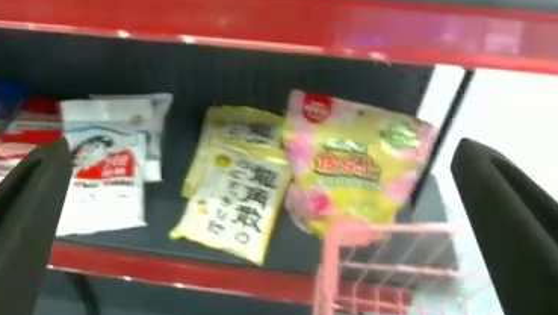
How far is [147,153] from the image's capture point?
2.437 feet

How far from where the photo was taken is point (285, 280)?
0.68m

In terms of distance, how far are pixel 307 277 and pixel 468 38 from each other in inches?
15.89

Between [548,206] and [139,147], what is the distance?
68.5cm

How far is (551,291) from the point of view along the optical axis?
0.09 m

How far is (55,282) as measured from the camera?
102.4 centimetres

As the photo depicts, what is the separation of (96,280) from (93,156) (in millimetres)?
422

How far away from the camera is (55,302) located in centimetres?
99.9

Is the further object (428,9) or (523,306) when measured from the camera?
(428,9)

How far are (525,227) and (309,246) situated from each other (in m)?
0.61

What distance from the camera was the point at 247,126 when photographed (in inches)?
32.05

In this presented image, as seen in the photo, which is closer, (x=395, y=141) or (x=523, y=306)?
(x=523, y=306)

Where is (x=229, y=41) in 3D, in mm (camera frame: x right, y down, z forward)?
(-37, -83, 362)

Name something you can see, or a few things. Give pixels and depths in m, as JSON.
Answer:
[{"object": "packets", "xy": [245, 180], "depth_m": 0.733}]

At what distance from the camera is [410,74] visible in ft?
2.56

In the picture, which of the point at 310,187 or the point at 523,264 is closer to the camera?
the point at 523,264

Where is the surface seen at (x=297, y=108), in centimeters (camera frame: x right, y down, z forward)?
(2.0, -6.0, 62.7)

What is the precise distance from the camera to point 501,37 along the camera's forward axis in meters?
0.36
